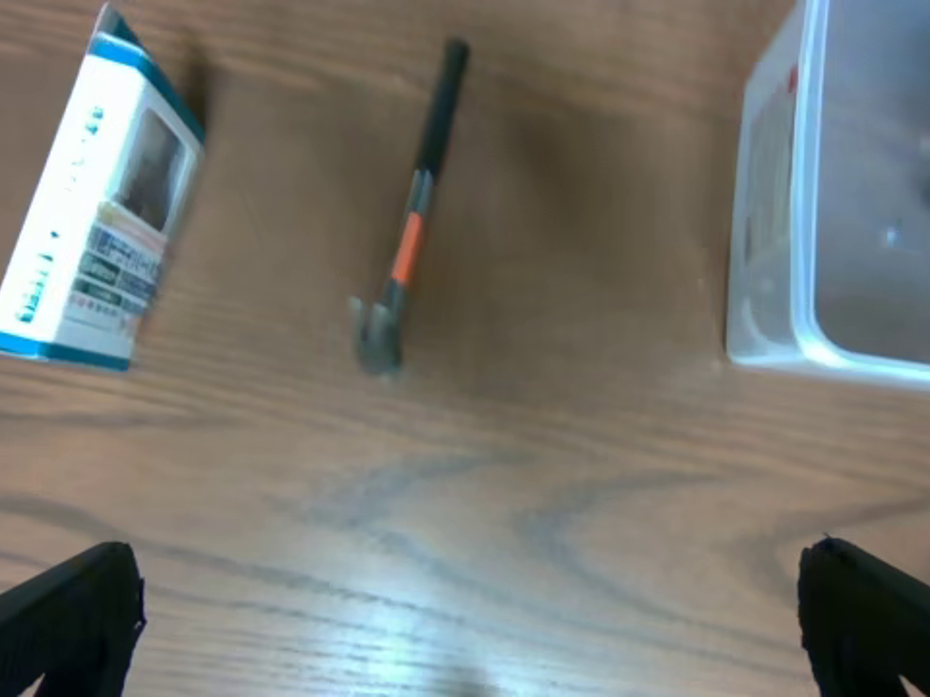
### Where is the box at [78, 291] left-right relative to the gripper fingers, and how far? Reply in plain English.
Roughly 6.5 inches left.

### Where is the container at [882, 297] left-right relative to the gripper fingers, and how far? Reply in plain English.
Roughly 8.2 inches right.

### Would the gripper still be short of the container at [882, 297] after advancing 20 inches in the direction it points? (yes/no)
No.

